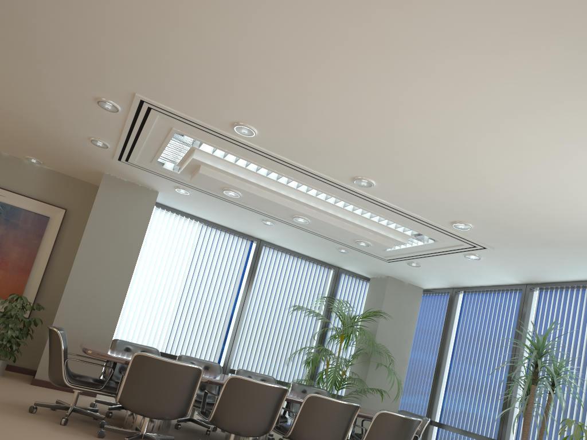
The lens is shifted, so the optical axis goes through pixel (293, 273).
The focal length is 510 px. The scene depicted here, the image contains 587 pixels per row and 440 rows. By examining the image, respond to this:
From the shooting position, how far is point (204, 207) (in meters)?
7.68

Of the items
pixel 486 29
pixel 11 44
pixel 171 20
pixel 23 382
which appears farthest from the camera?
pixel 23 382

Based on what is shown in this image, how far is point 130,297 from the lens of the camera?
7.94m

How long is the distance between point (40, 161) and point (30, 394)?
3.48 metres

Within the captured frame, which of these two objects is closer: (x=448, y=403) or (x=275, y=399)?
(x=275, y=399)

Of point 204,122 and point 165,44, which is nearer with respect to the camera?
point 165,44

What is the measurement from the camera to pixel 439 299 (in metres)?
9.21

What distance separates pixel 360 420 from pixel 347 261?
273 cm

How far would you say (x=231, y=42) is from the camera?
341 centimetres

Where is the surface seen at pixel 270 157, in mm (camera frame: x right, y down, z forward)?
(-236, -1180, 5142)

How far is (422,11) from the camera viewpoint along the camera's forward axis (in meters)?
2.72

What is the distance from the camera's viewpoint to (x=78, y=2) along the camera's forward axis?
3399 mm

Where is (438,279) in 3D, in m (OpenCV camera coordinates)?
(2.43, 0.10, 8.44)

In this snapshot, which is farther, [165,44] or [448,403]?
[448,403]

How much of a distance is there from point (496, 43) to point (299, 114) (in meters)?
1.72

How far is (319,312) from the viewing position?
9.30 meters

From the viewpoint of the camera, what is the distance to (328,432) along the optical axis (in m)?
5.08

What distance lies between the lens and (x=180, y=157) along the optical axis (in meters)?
5.93

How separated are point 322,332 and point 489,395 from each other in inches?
118

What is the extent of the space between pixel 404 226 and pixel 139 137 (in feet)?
10.7

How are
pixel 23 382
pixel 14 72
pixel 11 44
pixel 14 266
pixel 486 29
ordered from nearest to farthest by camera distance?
pixel 486 29 < pixel 11 44 < pixel 14 72 < pixel 23 382 < pixel 14 266

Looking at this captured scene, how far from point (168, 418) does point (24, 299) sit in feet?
11.5

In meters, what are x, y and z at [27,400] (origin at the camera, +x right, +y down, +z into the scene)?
(-2.91, 1.38, 5.53)
